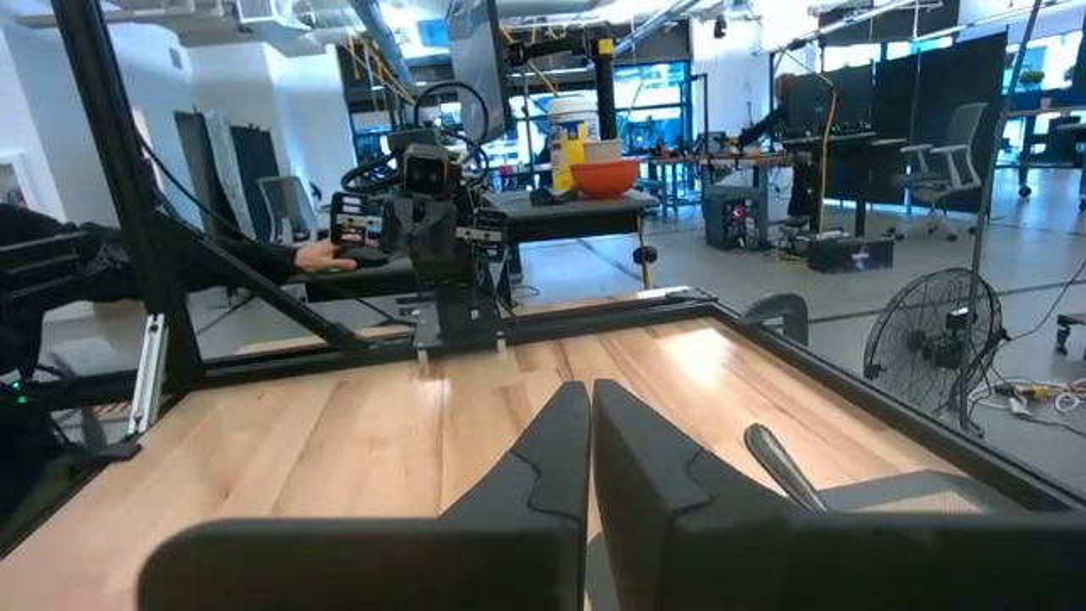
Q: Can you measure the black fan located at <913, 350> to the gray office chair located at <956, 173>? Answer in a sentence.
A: That's roughly 320.4 centimeters.
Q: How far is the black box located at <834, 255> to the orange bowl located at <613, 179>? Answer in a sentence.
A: The distance is about 348.8 centimeters.
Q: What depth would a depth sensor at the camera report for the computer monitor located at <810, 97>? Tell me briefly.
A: Depth: 425.2 centimeters.
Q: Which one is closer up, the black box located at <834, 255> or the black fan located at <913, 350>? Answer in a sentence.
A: The black fan is in front.
